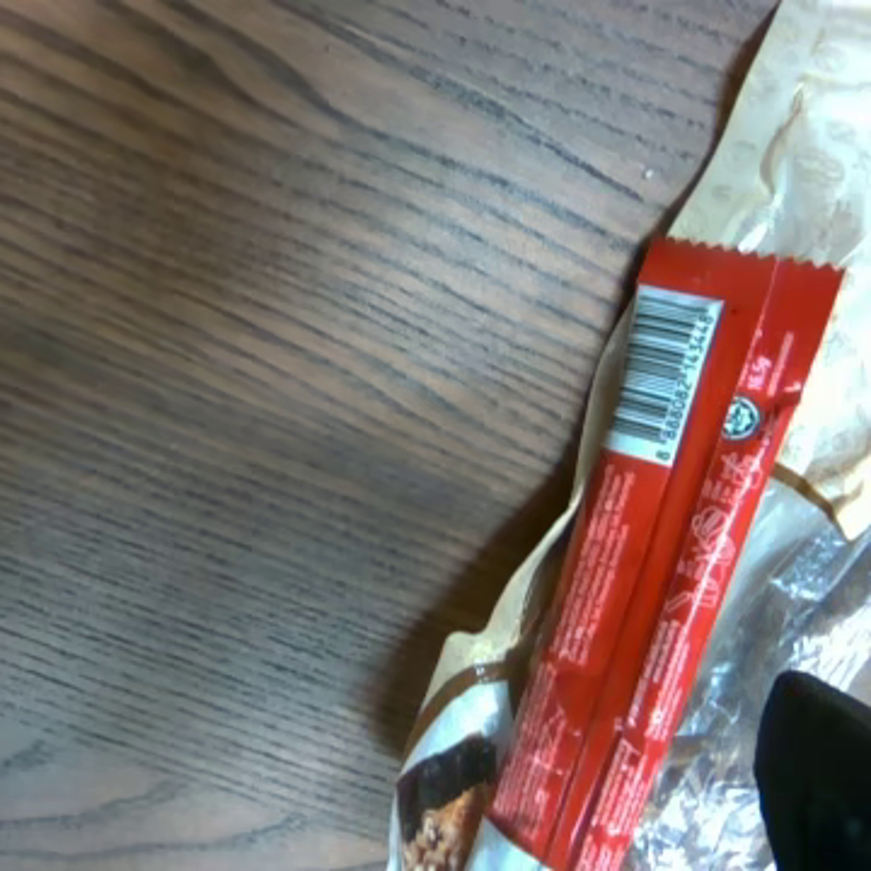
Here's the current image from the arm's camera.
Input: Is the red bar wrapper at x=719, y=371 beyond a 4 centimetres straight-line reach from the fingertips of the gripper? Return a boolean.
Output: true
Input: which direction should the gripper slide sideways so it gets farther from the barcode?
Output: left
